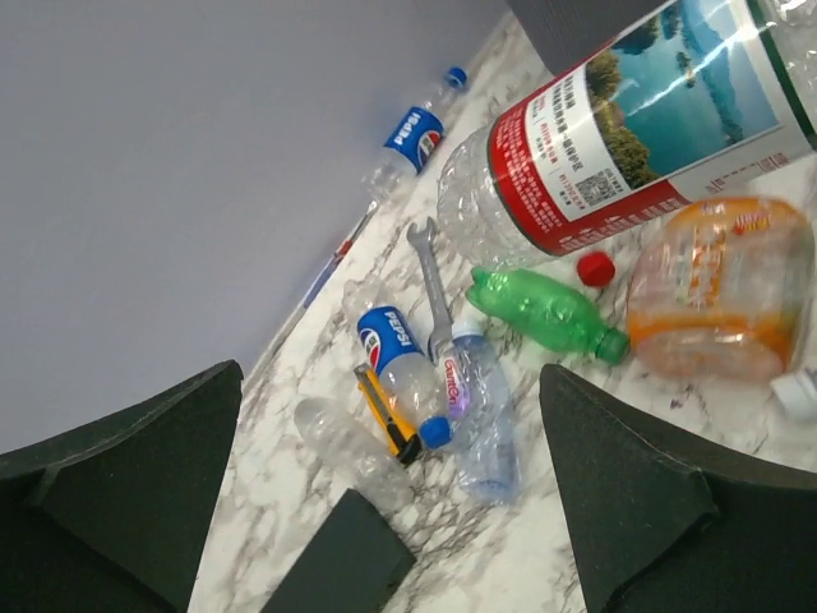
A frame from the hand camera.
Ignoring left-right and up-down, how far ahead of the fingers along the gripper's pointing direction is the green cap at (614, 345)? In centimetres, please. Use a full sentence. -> Along where the gripper points, the separation between its tips and the green cap at (614, 345) is 16.8 cm.
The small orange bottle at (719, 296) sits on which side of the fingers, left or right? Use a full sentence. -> To center on the small orange bottle at (719, 296), the arm must translate right.
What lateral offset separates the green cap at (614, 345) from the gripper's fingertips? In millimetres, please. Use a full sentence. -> The left/right gap between the gripper fingers and the green cap at (614, 345) measures 178 mm right.
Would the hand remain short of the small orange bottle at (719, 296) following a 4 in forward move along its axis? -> Yes.
